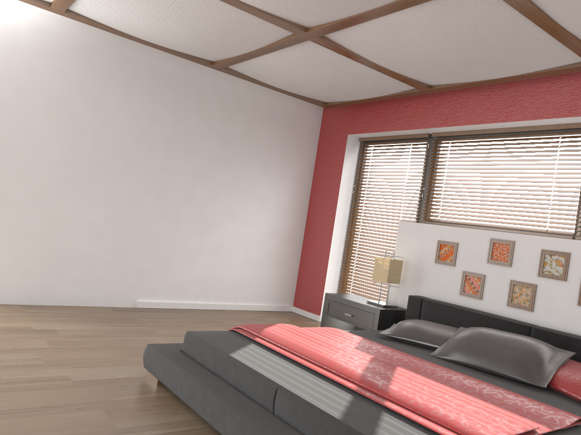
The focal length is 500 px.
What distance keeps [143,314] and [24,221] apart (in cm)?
128

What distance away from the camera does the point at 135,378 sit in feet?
9.41

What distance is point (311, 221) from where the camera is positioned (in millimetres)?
5905

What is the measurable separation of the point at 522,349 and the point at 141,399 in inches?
84.5

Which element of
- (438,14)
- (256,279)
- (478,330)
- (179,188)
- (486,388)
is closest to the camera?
(486,388)

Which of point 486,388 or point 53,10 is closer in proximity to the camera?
point 486,388

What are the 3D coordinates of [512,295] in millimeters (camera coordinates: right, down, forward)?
(1655, 587, 3758)

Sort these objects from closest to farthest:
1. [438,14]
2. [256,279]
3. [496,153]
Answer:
[438,14] < [496,153] < [256,279]

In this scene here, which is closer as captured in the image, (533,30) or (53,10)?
(533,30)

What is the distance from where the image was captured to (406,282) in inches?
180

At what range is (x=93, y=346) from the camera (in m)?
3.35

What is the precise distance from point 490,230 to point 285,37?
2.19 meters

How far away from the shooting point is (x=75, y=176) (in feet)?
14.4

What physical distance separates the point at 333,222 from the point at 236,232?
1084mm

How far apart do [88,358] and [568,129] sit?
3825 millimetres

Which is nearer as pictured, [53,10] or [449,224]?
[53,10]

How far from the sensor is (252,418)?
81.5 inches

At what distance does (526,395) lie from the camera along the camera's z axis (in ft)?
8.61

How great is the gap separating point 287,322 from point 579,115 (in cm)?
322

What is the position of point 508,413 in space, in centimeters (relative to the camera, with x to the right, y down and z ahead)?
(91, 82, 209)

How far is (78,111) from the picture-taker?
4366mm

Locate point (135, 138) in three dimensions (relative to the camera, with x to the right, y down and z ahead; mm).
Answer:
(-1445, -737, 4684)

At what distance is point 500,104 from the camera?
417 centimetres
